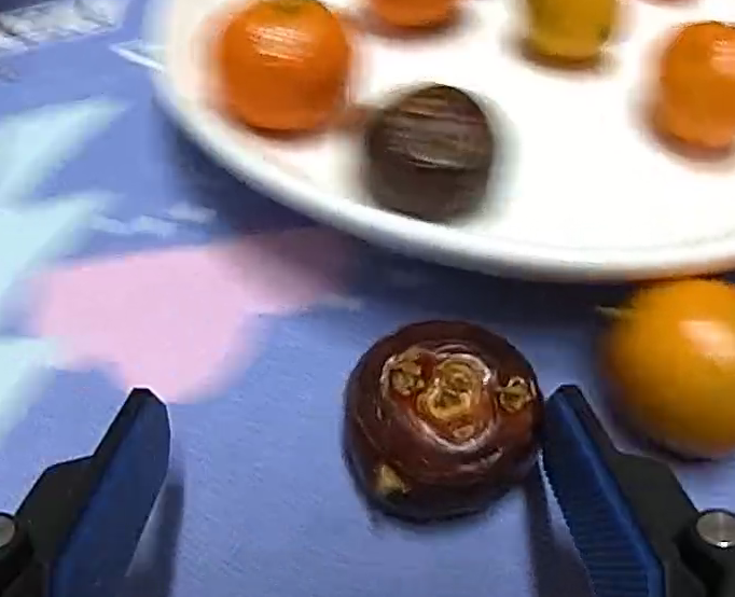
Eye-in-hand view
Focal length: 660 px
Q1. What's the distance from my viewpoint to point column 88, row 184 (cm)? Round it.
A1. approximately 20 cm

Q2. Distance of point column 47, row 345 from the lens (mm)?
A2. approximately 162 mm

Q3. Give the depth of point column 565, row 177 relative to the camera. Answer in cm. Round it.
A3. approximately 18 cm

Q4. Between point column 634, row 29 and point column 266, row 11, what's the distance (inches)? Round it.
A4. approximately 6 in

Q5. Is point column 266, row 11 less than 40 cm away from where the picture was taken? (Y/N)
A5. Y

